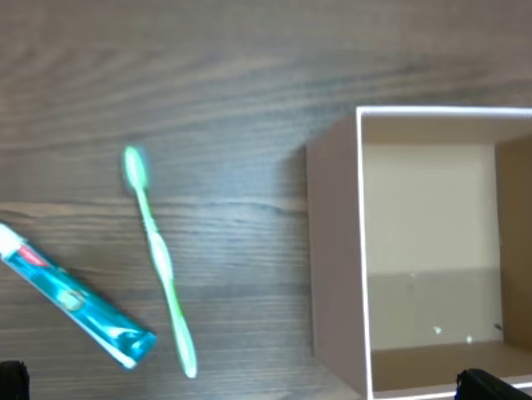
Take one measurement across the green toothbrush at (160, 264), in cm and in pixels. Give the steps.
Real size ≈ 18.7 cm
Opposite edges: (129, 146), (190, 377)
Apparent size = √((190 - 129)² + (377 - 146)²) = 239 px
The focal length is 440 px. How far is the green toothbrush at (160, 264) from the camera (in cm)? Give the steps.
Distance = focal length · real size / apparent size = 440 · 18.7 / 239 = 34.4 cm
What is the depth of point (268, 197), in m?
0.366
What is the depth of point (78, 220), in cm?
34.0
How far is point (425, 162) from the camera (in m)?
0.390
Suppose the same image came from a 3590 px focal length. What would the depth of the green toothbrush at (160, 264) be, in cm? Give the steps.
Distance = focal length · real size / apparent size = 3590 · 18.7 / 239 = 280.9 cm
